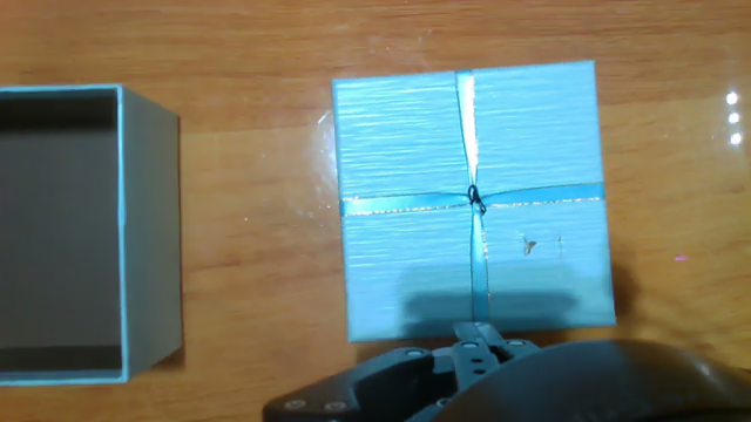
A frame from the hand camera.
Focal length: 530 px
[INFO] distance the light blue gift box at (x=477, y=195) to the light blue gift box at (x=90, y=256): 0.222 m
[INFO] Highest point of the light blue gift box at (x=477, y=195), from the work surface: 0.035 m
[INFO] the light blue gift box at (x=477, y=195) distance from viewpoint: 0.279 m
